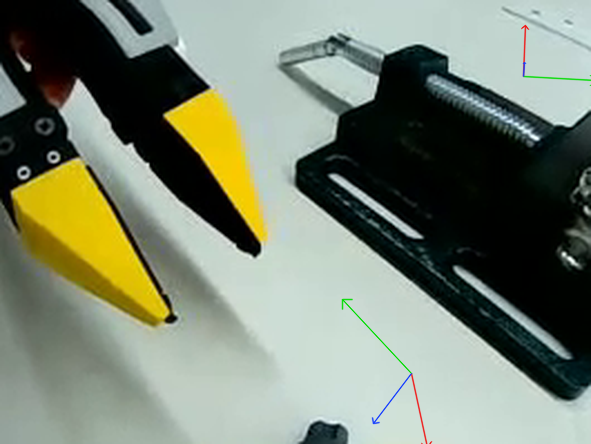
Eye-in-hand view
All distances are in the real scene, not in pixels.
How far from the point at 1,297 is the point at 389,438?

6.4 in

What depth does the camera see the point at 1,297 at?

6.7 in

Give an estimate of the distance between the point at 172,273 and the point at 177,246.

0.6 in

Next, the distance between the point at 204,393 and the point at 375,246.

3.4 in

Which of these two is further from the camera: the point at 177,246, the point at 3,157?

The point at 177,246

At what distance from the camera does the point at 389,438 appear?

5.1 in

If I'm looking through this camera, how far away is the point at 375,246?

7.2 in

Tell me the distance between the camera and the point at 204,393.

5.6 in

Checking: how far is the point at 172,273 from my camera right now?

7.0 in

